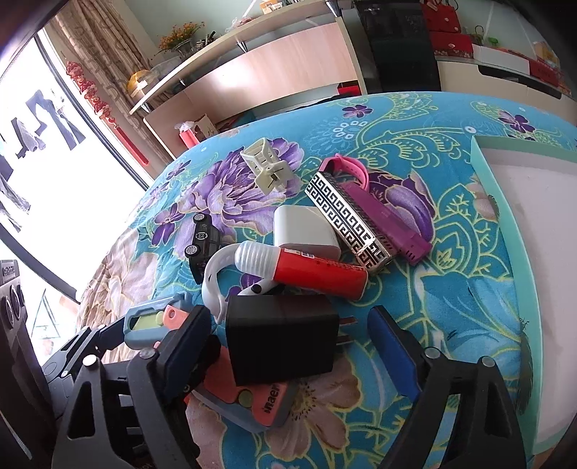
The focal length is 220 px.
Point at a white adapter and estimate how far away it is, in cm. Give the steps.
Location: (301, 228)
Endpoints: (273, 222), (336, 236)
Apparent size = sqrt((336 - 273)^2 + (236 - 222)^2) = 65 px
Real size: about 4.2 cm
Distance = focal length * real size / apparent size = 220 * 4.2 / 65 = 14.2 cm
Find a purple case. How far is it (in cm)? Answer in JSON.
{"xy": [411, 245], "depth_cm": 12.2}
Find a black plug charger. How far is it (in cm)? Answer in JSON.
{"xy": [279, 337], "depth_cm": 8.8}
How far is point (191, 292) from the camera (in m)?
0.182
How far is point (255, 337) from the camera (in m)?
0.085
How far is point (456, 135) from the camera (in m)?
0.164
